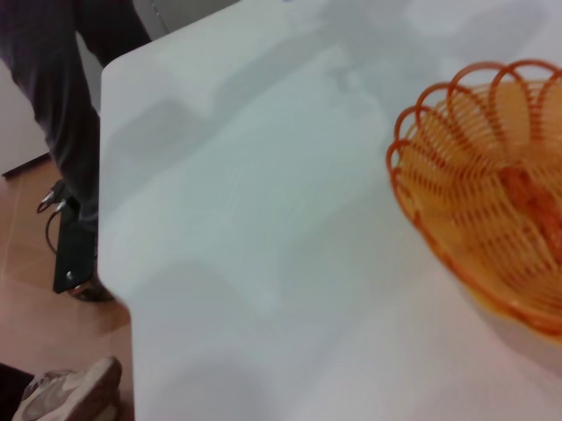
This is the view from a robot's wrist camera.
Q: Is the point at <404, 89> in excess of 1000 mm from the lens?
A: No
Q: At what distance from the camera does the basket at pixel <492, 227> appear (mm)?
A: Approximately 285 mm.
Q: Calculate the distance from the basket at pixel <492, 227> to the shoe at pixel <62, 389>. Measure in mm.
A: That's roughly 1026 mm.
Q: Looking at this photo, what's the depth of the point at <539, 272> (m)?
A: Close to 0.262 m.
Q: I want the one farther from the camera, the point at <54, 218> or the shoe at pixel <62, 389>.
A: That's the point at <54, 218>.
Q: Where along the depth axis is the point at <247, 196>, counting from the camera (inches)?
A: It's roughly 16.0 in from the lens.
